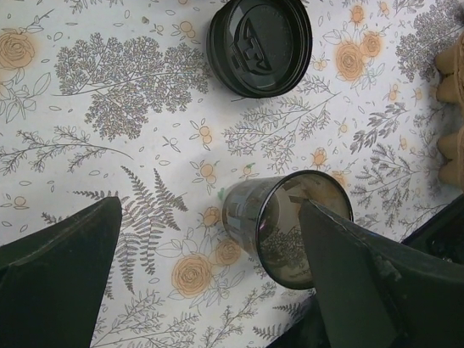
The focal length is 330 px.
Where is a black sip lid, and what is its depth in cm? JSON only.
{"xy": [259, 34], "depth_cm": 28.9}
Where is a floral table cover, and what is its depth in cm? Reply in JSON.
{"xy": [86, 98], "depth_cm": 27.1}
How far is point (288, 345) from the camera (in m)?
0.359
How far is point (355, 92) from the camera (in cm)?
38.3
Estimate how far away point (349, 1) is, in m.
0.375
